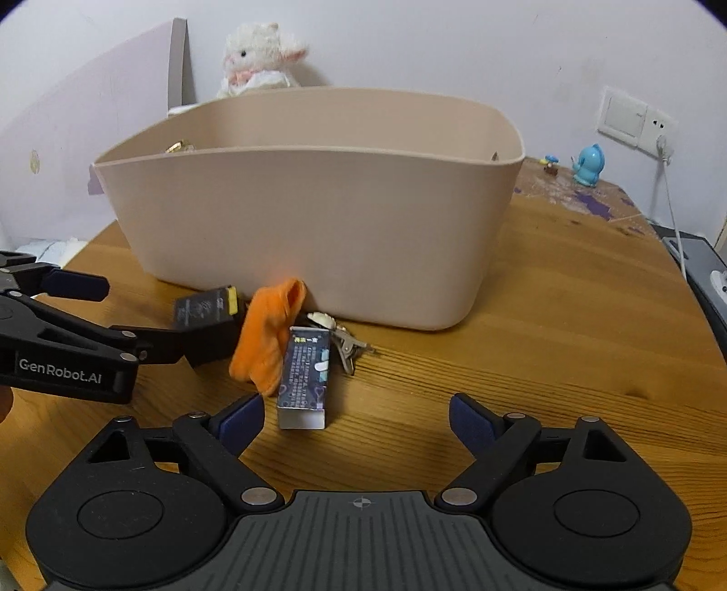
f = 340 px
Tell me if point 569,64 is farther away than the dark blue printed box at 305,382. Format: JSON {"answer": true}
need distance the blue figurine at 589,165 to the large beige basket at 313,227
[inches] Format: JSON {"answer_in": 19.7}
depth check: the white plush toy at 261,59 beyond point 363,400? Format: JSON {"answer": true}
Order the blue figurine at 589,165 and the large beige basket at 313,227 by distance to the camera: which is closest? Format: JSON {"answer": "large beige basket"}
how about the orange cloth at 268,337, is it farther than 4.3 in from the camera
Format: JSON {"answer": true}
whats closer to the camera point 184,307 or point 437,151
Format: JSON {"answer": "point 184,307"}
